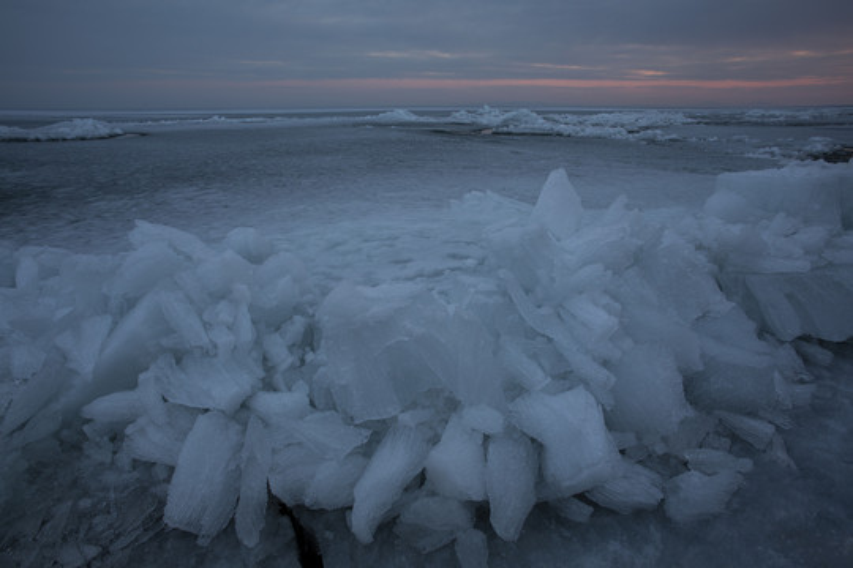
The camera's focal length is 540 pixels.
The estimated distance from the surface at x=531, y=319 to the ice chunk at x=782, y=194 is one hundred fifty-two centimetres.
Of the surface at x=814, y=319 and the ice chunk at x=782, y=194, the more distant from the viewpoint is the ice chunk at x=782, y=194.
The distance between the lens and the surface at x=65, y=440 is one hundred eighty centimetres.
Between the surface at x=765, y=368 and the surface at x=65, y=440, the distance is two hundred forty centimetres.
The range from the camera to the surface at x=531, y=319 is one hundred ninety-one centimetres.
